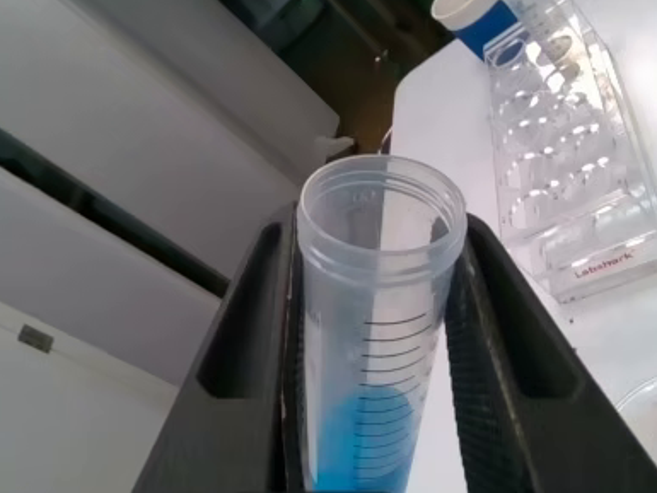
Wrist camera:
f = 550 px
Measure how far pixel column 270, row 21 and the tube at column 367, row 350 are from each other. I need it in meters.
4.27
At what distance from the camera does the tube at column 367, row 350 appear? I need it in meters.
0.11
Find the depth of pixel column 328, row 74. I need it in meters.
3.08
